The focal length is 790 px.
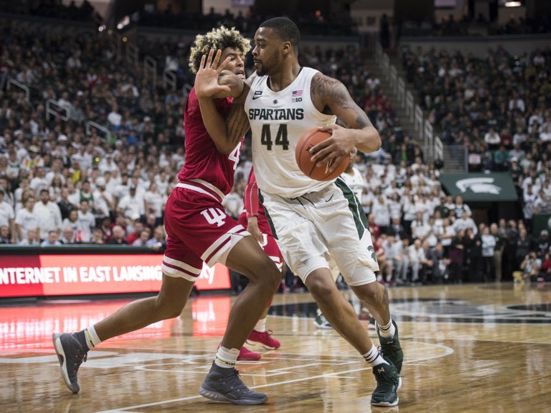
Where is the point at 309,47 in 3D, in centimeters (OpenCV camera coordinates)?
(141, -660, 3274)

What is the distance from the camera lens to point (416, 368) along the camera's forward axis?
5.88 metres

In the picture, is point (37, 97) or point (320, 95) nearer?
point (320, 95)

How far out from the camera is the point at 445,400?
455 cm

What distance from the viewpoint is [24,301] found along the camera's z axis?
13263 millimetres

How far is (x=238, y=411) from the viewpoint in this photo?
4.42 meters

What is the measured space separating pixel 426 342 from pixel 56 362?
3463 millimetres

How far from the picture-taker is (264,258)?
16.0ft

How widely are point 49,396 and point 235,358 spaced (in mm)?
1180

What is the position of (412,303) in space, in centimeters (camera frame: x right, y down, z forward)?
(226, 161, 1306)

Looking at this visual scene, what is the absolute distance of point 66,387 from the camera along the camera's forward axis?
17.0ft

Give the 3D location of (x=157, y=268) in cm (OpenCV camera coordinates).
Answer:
(-227, 119, 1509)

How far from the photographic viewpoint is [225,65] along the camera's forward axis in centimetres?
525

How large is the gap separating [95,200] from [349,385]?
1188 cm

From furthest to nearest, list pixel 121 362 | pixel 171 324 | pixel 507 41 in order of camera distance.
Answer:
pixel 507 41 > pixel 171 324 > pixel 121 362

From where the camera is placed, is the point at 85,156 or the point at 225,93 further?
the point at 85,156

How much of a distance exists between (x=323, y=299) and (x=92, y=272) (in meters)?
10.1

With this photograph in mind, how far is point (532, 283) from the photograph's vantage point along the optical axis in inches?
771

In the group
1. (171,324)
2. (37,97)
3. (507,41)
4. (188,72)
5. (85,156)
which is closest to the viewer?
(171,324)

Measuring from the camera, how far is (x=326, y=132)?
454 cm

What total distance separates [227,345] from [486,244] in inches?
702

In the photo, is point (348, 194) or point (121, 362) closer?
point (348, 194)

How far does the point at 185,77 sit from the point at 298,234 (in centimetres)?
2325
